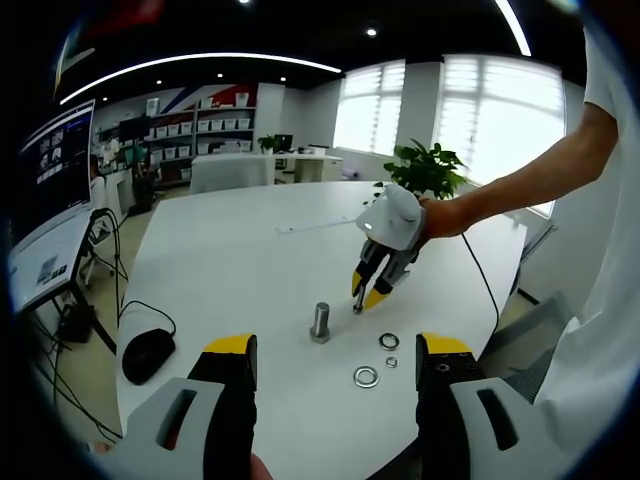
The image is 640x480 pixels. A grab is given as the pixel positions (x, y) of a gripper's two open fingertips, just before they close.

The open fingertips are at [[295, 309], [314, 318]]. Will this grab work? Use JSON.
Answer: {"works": false, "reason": "finger_hits_object"}

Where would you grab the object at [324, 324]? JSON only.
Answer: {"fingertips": [[303, 317], [339, 324]]}

